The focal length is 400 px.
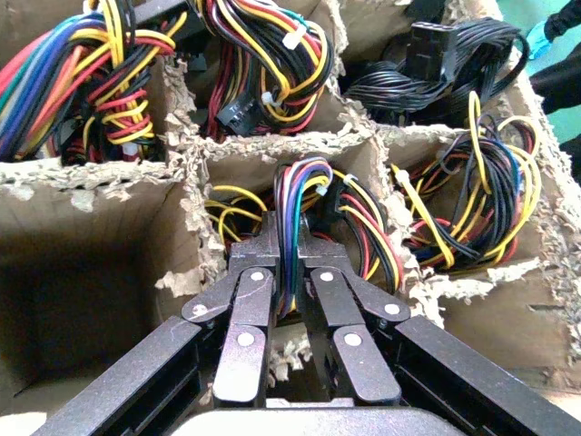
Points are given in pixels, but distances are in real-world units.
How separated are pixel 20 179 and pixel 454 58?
18.2 centimetres

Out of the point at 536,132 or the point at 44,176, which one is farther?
the point at 536,132

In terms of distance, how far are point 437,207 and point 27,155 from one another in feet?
0.705

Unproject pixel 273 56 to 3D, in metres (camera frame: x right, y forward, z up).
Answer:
(-0.007, 0.152, 0.062)

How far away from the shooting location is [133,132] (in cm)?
15.6

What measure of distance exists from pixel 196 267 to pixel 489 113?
0.192 m

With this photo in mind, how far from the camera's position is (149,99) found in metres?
0.174

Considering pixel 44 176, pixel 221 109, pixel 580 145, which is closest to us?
pixel 44 176

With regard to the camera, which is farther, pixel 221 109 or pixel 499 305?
pixel 499 305

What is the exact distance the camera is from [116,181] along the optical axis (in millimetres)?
141

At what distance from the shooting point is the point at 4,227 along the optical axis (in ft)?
0.464

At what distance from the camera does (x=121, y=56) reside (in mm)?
136

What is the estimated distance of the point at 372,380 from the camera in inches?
3.00

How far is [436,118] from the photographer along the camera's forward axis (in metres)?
0.226

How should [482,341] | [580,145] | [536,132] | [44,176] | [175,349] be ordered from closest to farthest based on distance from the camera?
[175,349] < [44,176] < [536,132] < [482,341] < [580,145]

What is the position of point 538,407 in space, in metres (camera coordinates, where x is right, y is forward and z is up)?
(0.044, 0.073, -0.034)

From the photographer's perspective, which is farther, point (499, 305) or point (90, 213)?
point (499, 305)

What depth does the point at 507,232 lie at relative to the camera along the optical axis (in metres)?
0.196

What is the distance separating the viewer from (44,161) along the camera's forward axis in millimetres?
131

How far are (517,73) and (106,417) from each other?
0.820 feet

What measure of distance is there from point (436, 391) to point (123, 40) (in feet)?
0.463

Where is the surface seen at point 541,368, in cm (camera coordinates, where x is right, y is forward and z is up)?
(14.5, 23.9, -8.7)

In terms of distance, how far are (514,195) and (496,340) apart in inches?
4.71
